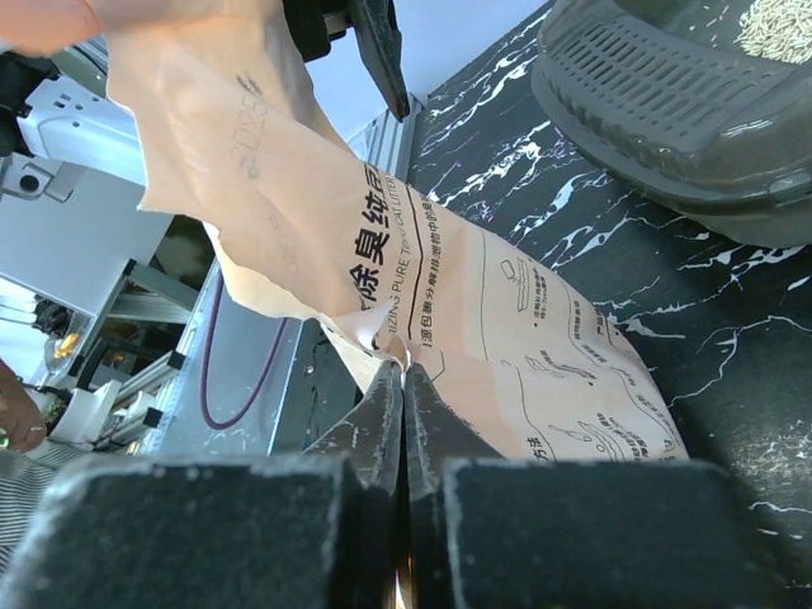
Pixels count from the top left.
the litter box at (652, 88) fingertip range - 214 millimeters
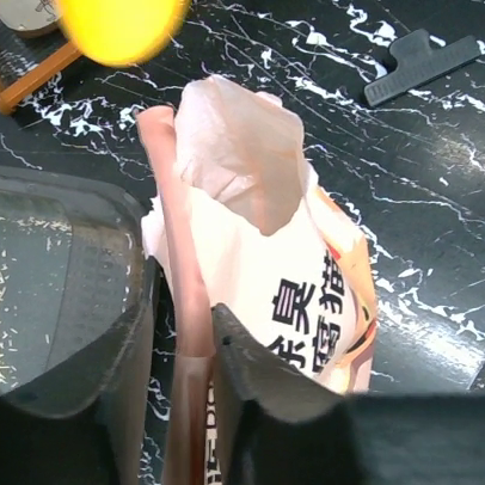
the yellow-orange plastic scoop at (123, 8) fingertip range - 119 millimeters
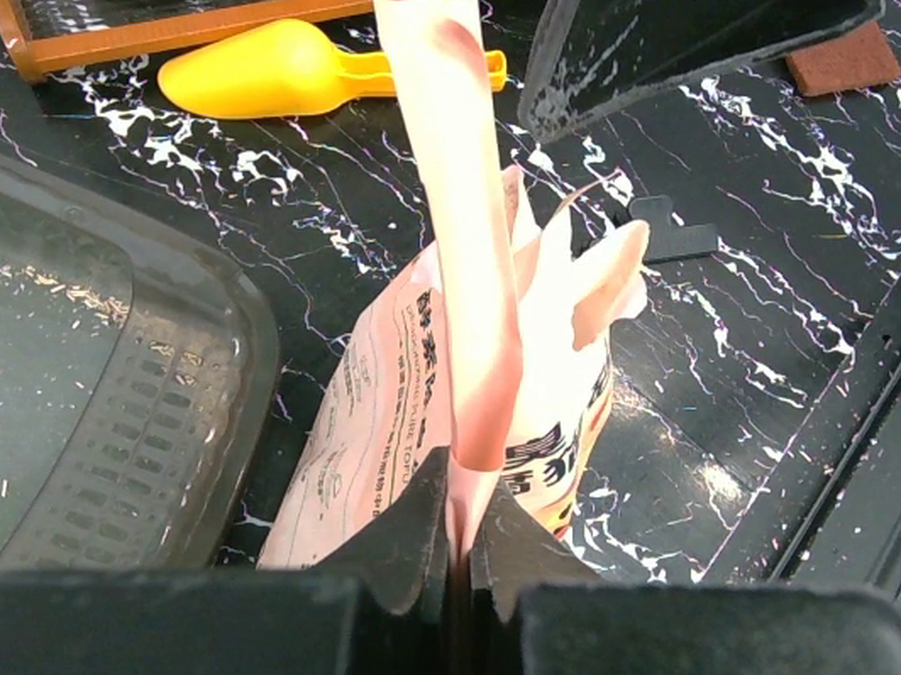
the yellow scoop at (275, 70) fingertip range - 365 millimeters
